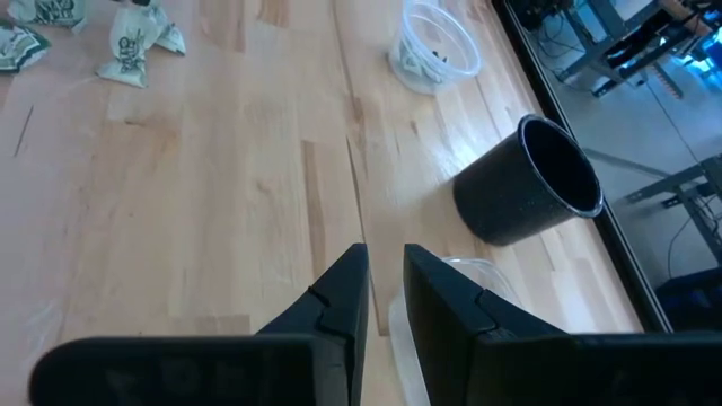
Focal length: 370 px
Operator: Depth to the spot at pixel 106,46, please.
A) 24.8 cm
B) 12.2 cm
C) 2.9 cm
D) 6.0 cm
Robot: A) 24.8 cm
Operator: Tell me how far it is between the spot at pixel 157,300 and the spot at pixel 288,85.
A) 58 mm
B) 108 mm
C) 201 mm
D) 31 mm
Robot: C) 201 mm
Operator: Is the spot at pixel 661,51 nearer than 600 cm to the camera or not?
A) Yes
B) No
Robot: A) Yes
